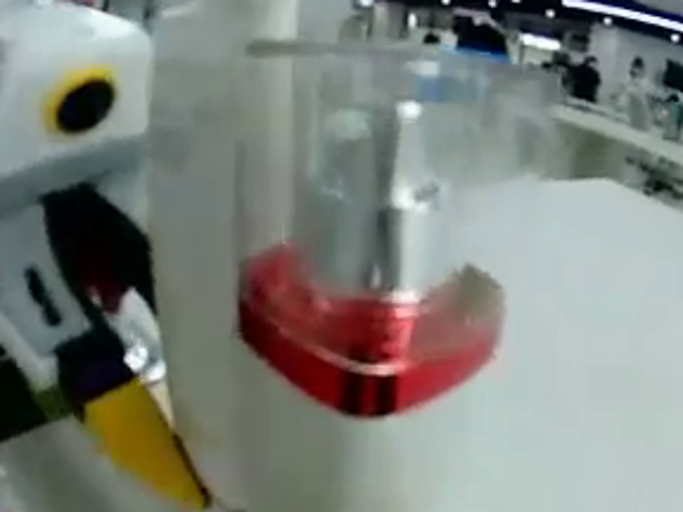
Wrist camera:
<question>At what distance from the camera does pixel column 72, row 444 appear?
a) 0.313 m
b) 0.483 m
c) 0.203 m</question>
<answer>c)</answer>
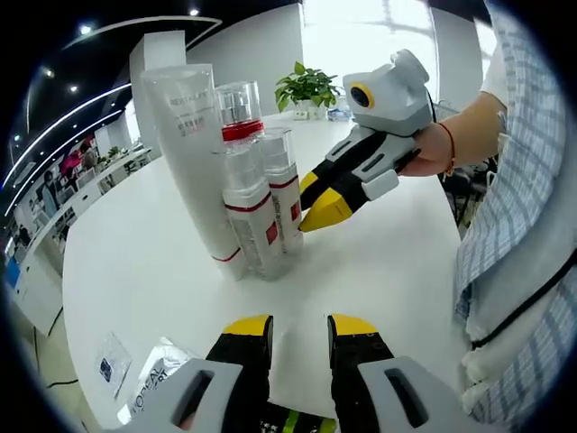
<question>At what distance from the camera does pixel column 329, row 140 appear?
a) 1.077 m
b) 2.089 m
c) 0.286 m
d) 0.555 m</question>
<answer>d)</answer>
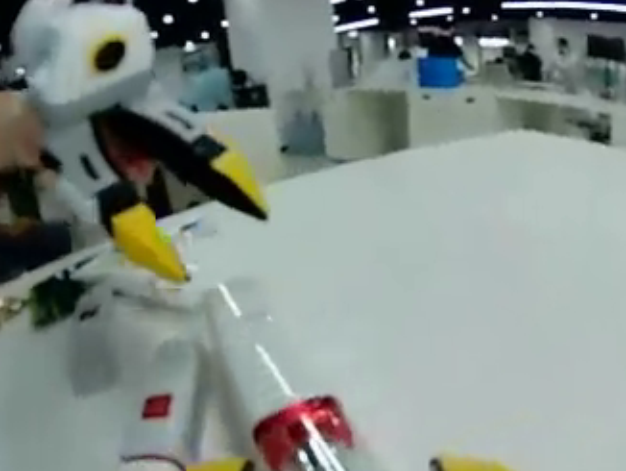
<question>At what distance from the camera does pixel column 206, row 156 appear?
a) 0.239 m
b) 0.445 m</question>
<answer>a)</answer>
